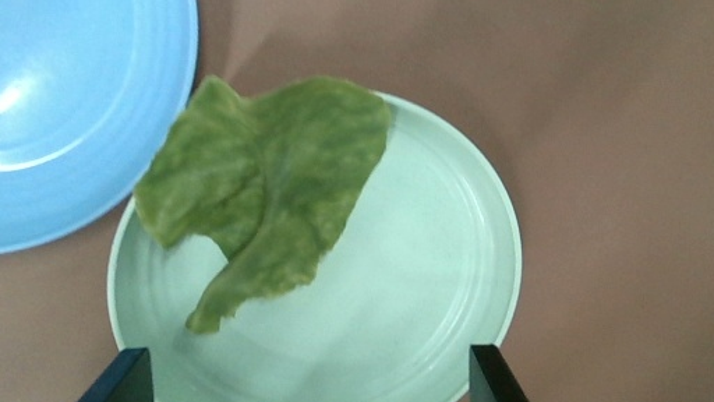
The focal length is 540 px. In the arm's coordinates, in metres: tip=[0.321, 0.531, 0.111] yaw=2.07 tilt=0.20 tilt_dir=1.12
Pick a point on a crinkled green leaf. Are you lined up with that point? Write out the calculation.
Crinkled green leaf: pixel (264, 175)
Where the gripper would land: (299, 229)
Error right in the image ≈ -0.015 m
Error up in the image ≈ 0.027 m
Image right, in the arm's axes = (cos(yaw), sin(yaw)) = (cos(2.07), sin(2.07)) = (-0.479, 0.878)
Image up, in the arm's axes = (-sin(yaw), cos(yaw)) = (-0.878, -0.479)
Move = error right · image right + error up · image up = -0.015 · (-0.479, 0.878) + 0.027 · (-0.878, -0.479) = (-0.017, -0.026) m
New position = tip + move = (0.321, 0.531) + (-0.017, -0.026) = (0.304, 0.505) m
Length of the move = √((-0.017)² + (-0.026)²) = 0.031 m
Lined up (within 0.02 m)? 0.031 ≥ 0.02, so no
